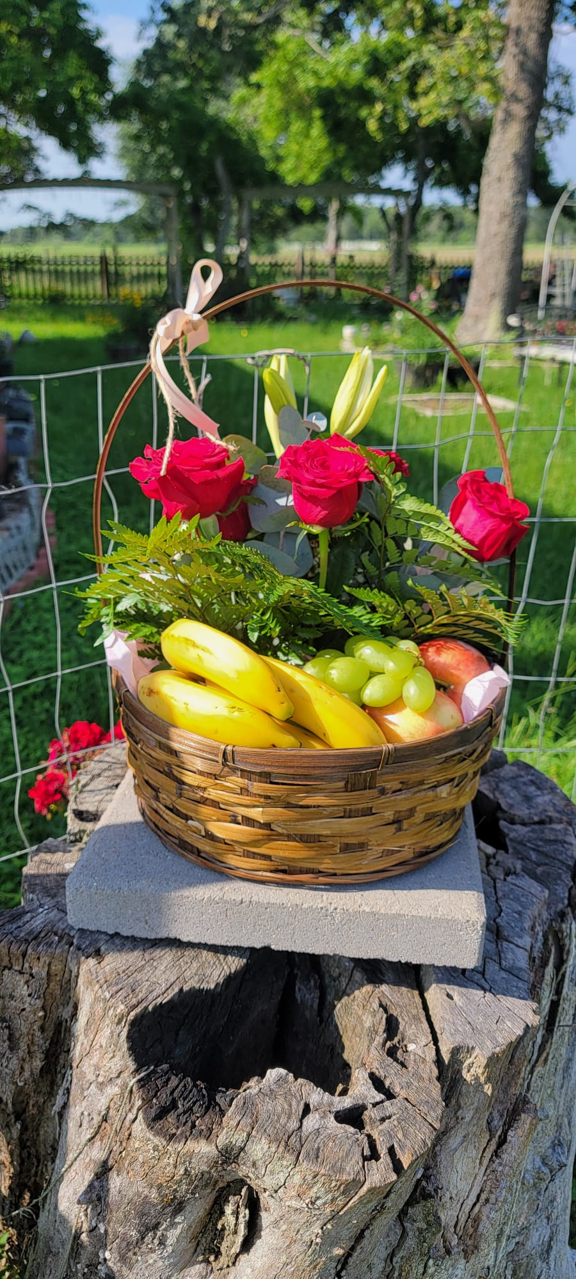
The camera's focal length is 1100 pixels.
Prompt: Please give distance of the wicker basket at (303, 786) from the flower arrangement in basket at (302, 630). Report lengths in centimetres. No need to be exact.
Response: 16 centimetres.

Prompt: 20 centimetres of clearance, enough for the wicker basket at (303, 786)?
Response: No.

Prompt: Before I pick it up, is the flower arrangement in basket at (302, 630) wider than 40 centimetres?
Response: No.

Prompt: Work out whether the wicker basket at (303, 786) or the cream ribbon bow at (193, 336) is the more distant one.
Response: The cream ribbon bow.

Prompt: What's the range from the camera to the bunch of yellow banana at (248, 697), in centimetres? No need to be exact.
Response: 80 centimetres.

